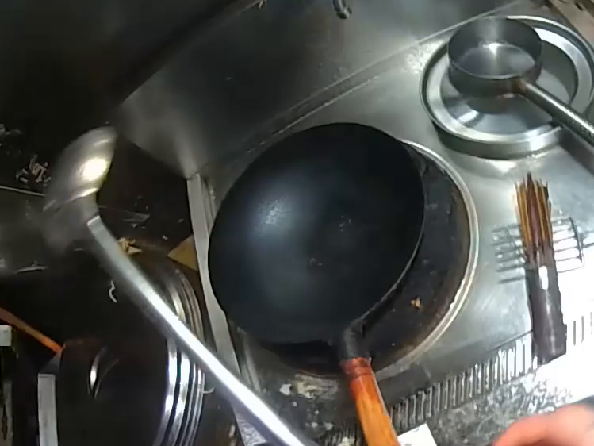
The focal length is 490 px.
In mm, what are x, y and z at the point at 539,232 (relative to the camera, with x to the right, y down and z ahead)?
(344, 6, 640)

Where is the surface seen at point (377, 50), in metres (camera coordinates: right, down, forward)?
(0.142, -0.369, 1.000)

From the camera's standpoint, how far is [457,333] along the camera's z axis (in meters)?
0.691

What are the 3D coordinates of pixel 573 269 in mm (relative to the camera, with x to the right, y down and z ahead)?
(411, 61, 645)

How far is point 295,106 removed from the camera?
978mm

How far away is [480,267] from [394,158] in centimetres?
21.7

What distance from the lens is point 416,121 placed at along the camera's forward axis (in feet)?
3.021

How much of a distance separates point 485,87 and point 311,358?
0.525 metres

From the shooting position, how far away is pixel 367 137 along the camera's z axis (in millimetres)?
767

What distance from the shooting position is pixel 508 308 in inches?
26.15

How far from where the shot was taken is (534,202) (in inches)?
26.11

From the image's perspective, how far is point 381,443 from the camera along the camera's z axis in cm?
47.5

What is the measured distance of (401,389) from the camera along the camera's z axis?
696 mm

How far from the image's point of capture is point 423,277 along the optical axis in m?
0.672
